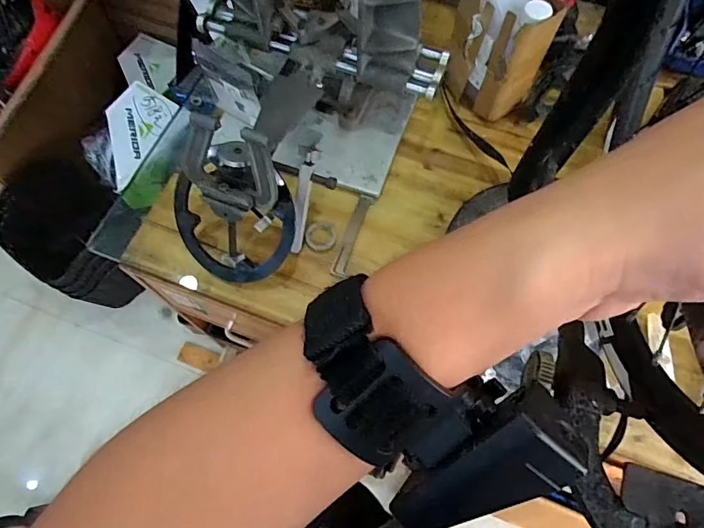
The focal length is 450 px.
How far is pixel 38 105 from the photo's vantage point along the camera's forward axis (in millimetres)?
1188

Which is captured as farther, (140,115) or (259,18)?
(140,115)

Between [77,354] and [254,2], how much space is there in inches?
55.61

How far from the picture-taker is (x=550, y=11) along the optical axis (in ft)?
1.90

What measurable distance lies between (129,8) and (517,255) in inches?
67.04

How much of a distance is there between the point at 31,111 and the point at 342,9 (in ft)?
3.24

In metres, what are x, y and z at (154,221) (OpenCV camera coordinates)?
(-0.296, -0.064, 0.676)

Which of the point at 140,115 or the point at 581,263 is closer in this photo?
the point at 581,263

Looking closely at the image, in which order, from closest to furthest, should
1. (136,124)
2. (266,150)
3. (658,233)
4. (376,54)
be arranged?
(658,233) → (266,150) → (376,54) → (136,124)

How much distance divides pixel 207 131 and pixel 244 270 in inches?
7.59

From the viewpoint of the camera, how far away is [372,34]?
0.59 m

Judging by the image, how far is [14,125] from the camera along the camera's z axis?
116.2cm

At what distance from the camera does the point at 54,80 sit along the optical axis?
1.25 m

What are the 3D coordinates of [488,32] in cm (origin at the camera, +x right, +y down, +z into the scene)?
(18.9, -32.1, 62.5)

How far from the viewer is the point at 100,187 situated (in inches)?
51.19

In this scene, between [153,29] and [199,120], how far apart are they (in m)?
1.25

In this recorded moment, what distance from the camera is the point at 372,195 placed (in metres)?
0.68

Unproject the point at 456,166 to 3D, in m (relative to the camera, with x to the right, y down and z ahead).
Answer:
(0.166, -0.154, 0.714)

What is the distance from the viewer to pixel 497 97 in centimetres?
69.0

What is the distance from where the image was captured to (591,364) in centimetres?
23.4

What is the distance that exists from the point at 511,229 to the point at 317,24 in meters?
0.61

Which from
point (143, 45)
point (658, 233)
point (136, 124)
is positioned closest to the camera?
point (658, 233)

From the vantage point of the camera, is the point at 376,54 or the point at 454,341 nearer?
the point at 454,341
